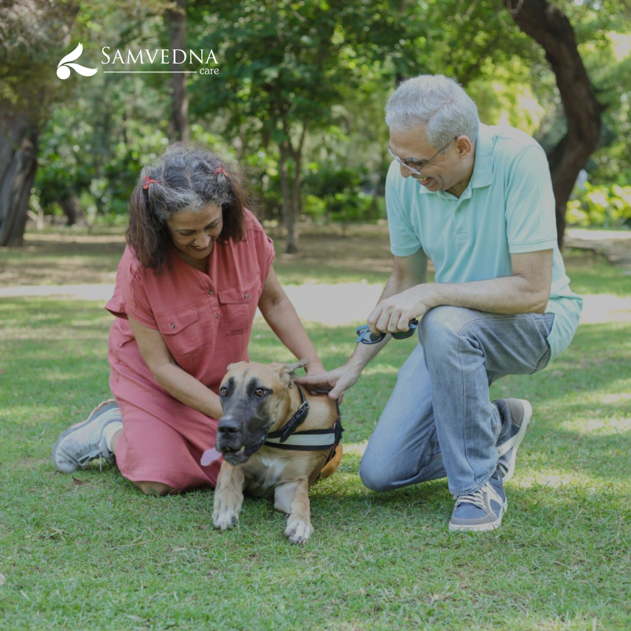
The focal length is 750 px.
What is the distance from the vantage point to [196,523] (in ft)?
11.0

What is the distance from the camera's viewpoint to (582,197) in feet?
103

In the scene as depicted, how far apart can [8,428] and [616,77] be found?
18.8 meters

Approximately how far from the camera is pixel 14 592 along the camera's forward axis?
8.76 feet

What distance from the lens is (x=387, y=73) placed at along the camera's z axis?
46.5 ft

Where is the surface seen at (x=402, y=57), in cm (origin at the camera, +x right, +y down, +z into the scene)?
(156, -465, 1362)

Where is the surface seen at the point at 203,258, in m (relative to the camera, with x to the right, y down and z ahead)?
(-0.55, -0.28, 3.71)

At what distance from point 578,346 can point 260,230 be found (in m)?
4.51

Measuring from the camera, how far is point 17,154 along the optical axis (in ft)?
53.3

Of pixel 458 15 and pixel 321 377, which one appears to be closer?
pixel 321 377

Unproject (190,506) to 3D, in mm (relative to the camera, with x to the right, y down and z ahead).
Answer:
(-594, 909, 3586)

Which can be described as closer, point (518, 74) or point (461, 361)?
point (461, 361)

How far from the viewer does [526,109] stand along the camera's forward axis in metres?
27.1

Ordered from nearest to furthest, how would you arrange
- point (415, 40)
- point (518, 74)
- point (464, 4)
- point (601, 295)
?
point (601, 295) → point (415, 40) → point (464, 4) → point (518, 74)

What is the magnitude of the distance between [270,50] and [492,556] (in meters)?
12.2

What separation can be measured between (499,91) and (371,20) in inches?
468

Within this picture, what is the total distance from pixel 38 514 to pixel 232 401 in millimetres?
1074

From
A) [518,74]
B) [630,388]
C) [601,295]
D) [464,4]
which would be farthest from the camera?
[518,74]

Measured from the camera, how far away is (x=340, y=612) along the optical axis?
2537 mm

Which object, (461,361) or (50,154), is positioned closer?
(461,361)

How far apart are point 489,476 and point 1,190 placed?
1553 cm

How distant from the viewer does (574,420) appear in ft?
16.1

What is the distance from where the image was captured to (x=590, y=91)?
1414 centimetres
